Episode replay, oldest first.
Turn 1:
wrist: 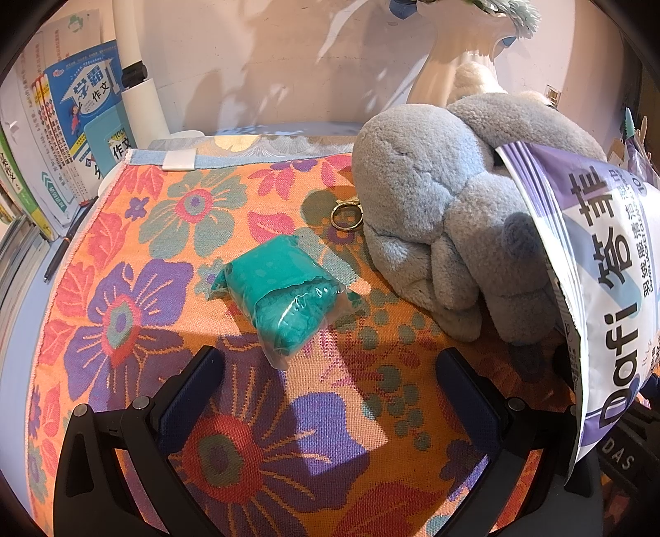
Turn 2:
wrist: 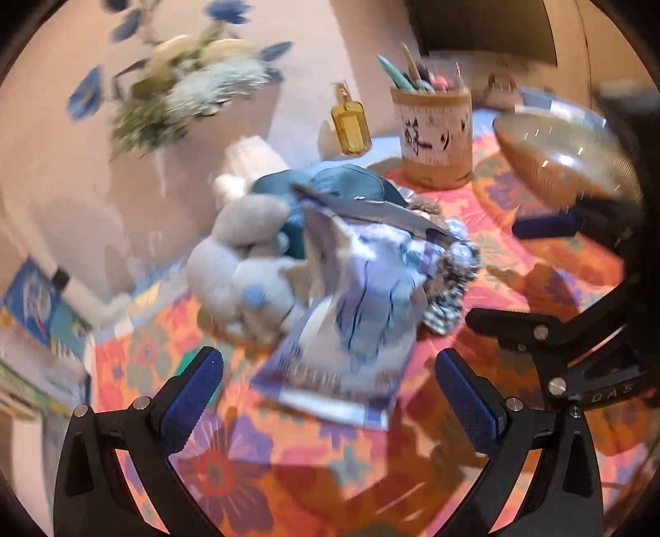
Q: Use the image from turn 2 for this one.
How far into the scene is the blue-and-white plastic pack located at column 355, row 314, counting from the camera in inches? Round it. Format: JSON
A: {"answer_in": 5}
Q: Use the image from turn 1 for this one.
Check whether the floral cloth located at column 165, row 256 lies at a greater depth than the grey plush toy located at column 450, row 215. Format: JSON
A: {"answer": true}
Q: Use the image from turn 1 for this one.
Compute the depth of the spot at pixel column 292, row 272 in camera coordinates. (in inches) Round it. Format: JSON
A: {"answer_in": 4}
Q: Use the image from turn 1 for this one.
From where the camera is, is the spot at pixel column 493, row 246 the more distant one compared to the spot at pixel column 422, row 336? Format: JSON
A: {"answer": false}
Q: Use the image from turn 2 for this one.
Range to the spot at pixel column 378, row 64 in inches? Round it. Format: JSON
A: {"answer_in": 14}
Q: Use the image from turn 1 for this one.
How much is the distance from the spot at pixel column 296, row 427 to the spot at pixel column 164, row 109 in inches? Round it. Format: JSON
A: {"answer_in": 17}
